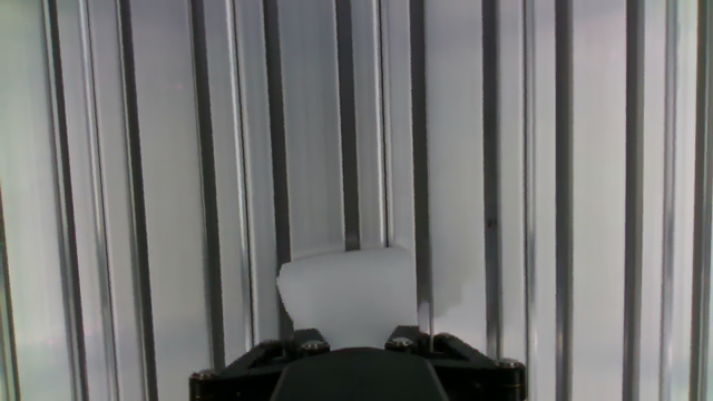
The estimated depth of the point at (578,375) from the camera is 0.296 meters.
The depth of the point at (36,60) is 0.275 meters.
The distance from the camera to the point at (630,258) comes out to 0.290 meters.
